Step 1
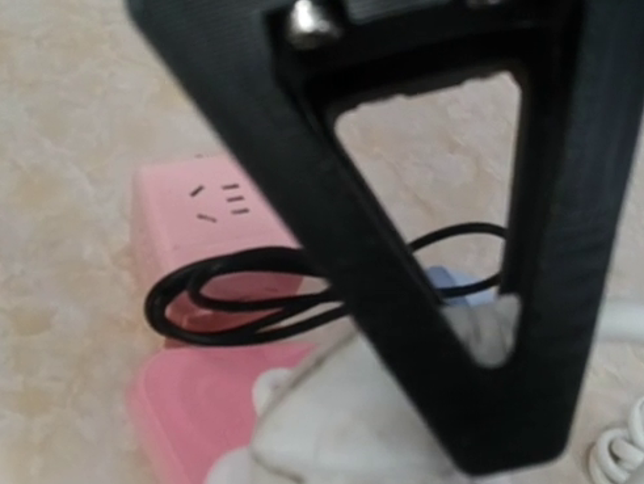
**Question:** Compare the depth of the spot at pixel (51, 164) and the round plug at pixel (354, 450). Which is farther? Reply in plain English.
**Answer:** Between the spot at pixel (51, 164) and the round plug at pixel (354, 450), the object deeper in the scene is the spot at pixel (51, 164).

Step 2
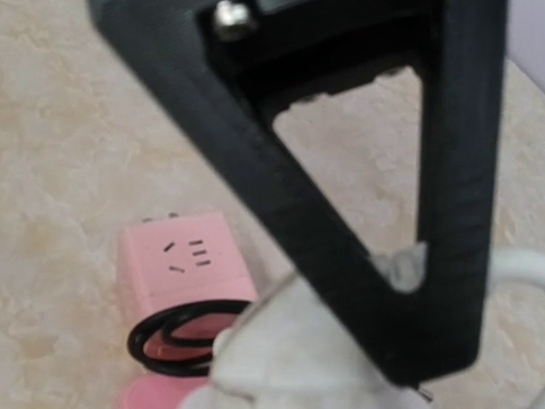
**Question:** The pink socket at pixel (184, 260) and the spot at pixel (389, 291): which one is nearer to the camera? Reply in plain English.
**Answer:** Weighing the pink socket at pixel (184, 260) against the spot at pixel (389, 291) for camera distance, the nearer is the spot at pixel (389, 291).

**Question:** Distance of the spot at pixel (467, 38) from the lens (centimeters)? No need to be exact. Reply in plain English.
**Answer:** From where the picture was taken, the spot at pixel (467, 38) is about 8 cm away.

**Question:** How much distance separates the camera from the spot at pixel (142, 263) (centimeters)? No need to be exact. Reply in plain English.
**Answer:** From the lens, the spot at pixel (142, 263) is about 28 cm away.

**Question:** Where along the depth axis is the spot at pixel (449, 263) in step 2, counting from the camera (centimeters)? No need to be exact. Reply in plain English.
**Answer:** The spot at pixel (449, 263) in step 2 is at a depth of 8 cm.

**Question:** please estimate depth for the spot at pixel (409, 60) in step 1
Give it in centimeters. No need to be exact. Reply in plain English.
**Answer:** From the lens, the spot at pixel (409, 60) in step 1 is about 10 cm away.

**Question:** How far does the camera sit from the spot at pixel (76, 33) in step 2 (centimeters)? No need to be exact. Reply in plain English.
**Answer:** The z-distance from the camera to the spot at pixel (76, 33) in step 2 is 46 cm.

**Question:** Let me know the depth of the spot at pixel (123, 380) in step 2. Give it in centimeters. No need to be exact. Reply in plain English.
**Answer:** In camera coordinates, the spot at pixel (123, 380) in step 2 has a depth of 30 cm.

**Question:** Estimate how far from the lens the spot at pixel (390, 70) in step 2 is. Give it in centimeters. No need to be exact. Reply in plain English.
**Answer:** Along the camera's viewing axis, the spot at pixel (390, 70) in step 2 is 12 cm out.

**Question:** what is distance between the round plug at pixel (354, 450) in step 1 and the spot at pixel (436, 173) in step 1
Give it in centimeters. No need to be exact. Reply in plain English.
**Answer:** The estimated distance from the spot at pixel (436, 173) in step 1 to the round plug at pixel (354, 450) in step 1 is 32 cm.

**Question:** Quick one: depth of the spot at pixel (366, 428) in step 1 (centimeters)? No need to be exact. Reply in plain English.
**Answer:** The camera is separated from the spot at pixel (366, 428) in step 1 by 9 cm.

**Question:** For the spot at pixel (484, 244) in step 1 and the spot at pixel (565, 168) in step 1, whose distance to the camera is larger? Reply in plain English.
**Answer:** Of the spot at pixel (484, 244) in step 1 and the spot at pixel (565, 168) in step 1, the more distant from the viewpoint is the spot at pixel (484, 244) in step 1.

